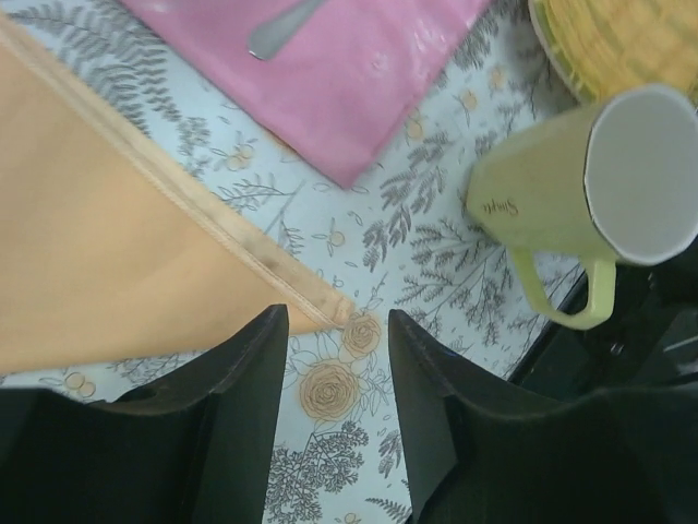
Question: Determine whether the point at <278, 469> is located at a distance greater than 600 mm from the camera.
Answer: no

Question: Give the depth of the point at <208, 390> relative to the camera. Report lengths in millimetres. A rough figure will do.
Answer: approx. 77 mm

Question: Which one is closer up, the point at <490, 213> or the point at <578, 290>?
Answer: the point at <490, 213>

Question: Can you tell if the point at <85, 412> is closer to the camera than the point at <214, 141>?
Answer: yes

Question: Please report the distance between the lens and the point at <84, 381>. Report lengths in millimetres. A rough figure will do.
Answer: approx. 235 mm

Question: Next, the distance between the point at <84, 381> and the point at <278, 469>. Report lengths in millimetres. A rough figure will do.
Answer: approx. 127 mm

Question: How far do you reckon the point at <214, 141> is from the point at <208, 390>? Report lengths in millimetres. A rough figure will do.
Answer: approx. 201 mm

